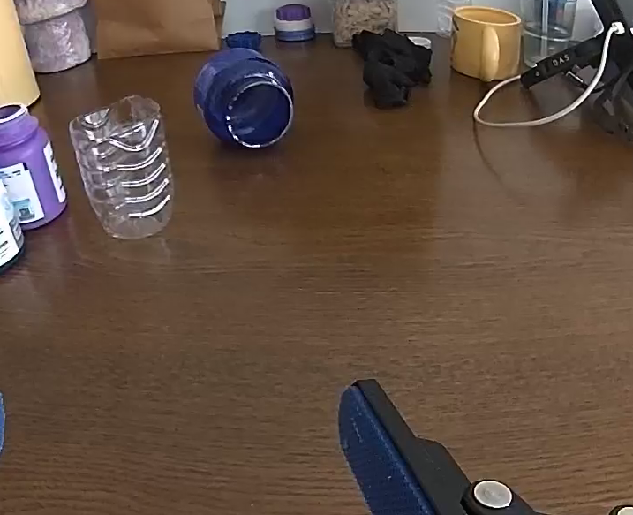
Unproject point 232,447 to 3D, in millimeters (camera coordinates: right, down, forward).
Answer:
(-39, 96, 262)

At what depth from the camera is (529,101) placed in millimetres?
598

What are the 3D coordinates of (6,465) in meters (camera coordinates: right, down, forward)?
(-0.158, 0.115, 0.240)

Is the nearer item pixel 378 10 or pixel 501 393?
pixel 501 393

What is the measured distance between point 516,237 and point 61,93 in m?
0.62

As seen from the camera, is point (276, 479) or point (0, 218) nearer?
point (276, 479)

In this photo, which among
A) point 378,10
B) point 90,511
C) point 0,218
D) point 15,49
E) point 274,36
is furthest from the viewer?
point 274,36

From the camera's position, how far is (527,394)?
11.25 inches

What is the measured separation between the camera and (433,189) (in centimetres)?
44.8

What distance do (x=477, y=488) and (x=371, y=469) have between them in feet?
0.08

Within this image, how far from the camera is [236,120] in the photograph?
0.47 m

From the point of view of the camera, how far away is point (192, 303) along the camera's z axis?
34.4 centimetres

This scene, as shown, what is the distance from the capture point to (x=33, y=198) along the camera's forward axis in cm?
39.2

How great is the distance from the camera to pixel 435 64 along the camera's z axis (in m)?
0.70

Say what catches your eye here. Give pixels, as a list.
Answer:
- clear ribbed plastic cup (124,180)

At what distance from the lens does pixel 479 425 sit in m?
0.27

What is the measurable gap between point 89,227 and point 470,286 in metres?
0.29

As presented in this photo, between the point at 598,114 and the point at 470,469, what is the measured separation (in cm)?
47.8
